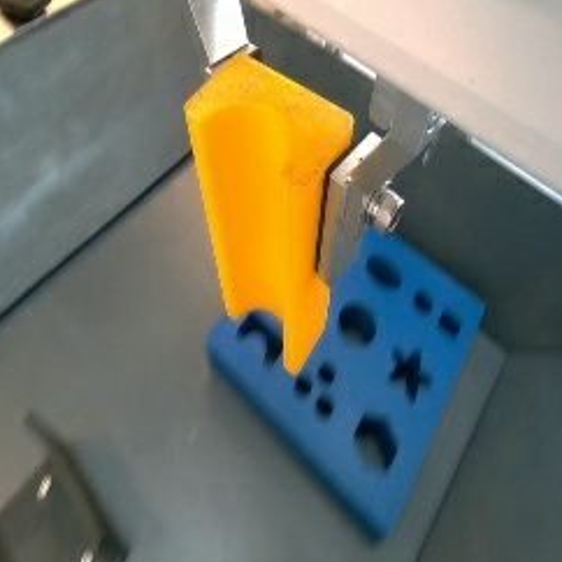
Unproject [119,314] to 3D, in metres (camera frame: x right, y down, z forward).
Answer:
(-0.208, 0.033, 0.459)

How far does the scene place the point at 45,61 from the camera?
473mm

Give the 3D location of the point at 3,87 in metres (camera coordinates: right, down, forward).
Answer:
(-0.358, -0.188, 0.449)

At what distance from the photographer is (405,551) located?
361 millimetres

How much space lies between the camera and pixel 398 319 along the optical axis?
0.413 m

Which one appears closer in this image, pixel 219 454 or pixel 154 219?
pixel 219 454

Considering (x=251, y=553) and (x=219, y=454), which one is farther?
(x=219, y=454)

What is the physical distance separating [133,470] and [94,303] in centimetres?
17.8

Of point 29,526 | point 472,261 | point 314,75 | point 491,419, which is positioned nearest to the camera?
point 29,526

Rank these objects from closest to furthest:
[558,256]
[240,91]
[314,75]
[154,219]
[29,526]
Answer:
1. [240,91]
2. [29,526]
3. [558,256]
4. [314,75]
5. [154,219]

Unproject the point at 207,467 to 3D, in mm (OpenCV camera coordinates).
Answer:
(-79, 151, 386)

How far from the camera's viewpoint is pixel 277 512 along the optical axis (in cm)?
37.0

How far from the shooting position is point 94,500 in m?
0.346

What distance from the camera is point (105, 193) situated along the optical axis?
50.9 centimetres

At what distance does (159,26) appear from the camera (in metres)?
0.555

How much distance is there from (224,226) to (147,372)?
324 mm

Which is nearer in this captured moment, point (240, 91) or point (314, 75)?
point (240, 91)

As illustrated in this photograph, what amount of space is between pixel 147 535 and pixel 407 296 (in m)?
0.340

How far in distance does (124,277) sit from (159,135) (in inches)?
7.11

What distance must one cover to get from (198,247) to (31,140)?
24.3 cm

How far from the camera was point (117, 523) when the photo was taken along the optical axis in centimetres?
35.9

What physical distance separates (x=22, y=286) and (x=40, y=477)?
19.3cm

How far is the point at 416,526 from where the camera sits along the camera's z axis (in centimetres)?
37.1
